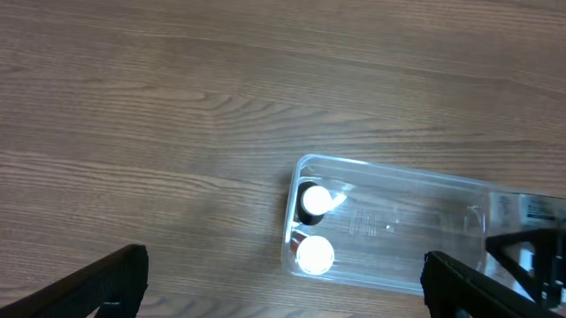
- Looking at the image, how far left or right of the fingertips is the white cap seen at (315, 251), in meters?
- I'd say 0.029 meters to the right.
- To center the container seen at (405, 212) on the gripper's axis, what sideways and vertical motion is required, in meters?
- It's 0.179 meters to the right and 0.182 meters down.
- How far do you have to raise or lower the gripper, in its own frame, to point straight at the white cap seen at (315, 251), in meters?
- It's 0.115 meters down.
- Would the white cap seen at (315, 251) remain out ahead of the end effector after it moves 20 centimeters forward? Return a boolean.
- False
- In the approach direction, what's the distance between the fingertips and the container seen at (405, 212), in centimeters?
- About 27.2 centimeters.
